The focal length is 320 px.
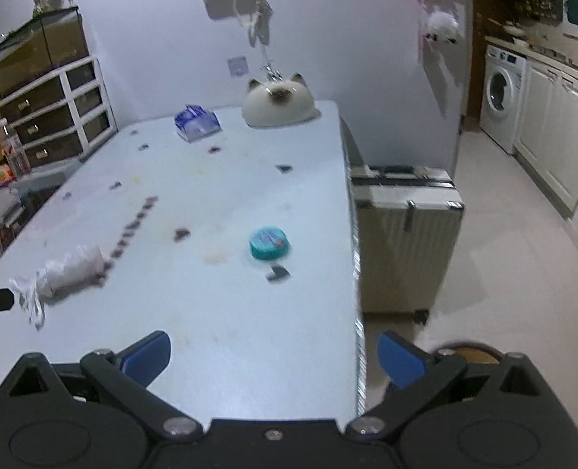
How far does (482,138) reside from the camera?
2.379 m

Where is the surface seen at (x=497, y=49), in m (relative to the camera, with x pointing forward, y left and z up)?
(1.912, -1.737, 1.567)

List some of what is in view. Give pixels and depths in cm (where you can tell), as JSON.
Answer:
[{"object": "white suitcase", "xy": [405, 236], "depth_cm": 88.4}, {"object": "brown trash bin", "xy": [466, 348]}]

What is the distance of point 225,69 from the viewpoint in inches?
33.38

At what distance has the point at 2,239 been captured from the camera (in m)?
0.651

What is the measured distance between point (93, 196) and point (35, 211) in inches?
17.29

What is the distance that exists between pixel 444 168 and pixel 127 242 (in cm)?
96.4

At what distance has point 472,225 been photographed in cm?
152.7

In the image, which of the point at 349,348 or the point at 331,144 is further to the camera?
the point at 331,144

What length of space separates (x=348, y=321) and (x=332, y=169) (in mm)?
321

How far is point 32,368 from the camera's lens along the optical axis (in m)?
0.061

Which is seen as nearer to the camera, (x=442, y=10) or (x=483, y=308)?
(x=442, y=10)

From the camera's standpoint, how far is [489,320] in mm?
1090

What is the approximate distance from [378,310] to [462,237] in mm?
709

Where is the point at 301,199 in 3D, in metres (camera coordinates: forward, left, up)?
(0.499, -0.019, 0.056)

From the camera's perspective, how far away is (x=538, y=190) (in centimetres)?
174.4

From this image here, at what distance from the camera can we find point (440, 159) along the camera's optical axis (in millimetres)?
956

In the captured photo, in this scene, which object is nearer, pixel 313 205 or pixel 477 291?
pixel 313 205
